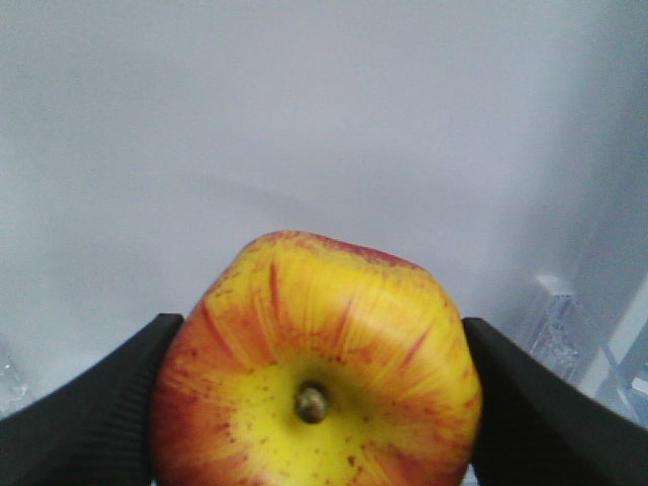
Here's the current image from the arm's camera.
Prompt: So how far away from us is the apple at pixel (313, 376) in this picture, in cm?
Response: About 9.6 centimetres.

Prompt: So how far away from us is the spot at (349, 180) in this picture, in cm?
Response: About 18.6 centimetres.

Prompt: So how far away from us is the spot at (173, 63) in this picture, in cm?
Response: About 16.8 centimetres.

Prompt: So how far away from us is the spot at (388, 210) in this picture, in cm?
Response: About 19.2 centimetres.

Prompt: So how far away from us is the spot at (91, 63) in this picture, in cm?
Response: About 16.8 centimetres.

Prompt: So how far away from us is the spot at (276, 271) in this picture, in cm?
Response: About 9.8 centimetres.

